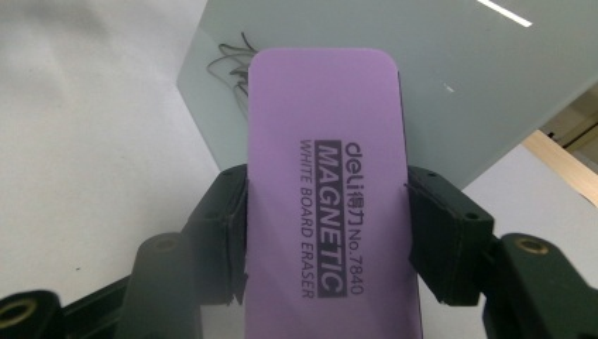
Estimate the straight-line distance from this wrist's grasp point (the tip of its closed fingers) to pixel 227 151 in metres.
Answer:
0.12

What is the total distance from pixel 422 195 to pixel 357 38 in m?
0.09

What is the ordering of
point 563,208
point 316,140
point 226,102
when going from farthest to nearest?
point 563,208
point 226,102
point 316,140

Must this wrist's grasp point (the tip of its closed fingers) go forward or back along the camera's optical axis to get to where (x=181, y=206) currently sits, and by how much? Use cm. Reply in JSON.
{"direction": "forward", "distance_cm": 8.4}

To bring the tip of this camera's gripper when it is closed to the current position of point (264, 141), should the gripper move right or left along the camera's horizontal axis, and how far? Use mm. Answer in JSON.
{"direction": "left", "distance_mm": 19}

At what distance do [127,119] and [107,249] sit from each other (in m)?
0.10

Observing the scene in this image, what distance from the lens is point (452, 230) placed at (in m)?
0.07

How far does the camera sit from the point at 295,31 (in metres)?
0.17

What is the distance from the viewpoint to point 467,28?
0.354 ft

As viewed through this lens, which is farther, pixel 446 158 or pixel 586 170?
pixel 586 170

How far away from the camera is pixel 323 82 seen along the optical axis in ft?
0.28

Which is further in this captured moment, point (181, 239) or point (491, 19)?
point (491, 19)

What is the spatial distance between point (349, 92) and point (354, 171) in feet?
0.07

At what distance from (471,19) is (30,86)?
0.29 metres

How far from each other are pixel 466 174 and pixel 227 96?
15.8 centimetres

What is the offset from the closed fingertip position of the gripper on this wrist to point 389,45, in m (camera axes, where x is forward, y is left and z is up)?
(0.016, -0.030, 0.058)

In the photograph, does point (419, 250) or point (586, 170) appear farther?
point (586, 170)

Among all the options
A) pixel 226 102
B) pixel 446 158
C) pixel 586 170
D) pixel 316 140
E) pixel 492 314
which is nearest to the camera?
pixel 492 314

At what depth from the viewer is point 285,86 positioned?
0.283ft

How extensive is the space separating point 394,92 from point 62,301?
0.591 ft

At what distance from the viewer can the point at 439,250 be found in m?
0.07

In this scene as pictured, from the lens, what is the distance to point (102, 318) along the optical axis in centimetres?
6.1

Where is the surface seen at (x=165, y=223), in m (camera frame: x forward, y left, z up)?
(0.187, 0.081, -0.033)

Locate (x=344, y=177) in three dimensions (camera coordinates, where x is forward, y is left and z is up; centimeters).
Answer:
(8.6, -1.3, -0.2)

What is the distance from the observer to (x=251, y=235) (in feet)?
0.28

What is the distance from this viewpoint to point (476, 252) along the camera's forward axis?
6.8cm

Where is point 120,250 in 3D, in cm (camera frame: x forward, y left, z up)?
(17.2, 10.0, -4.6)
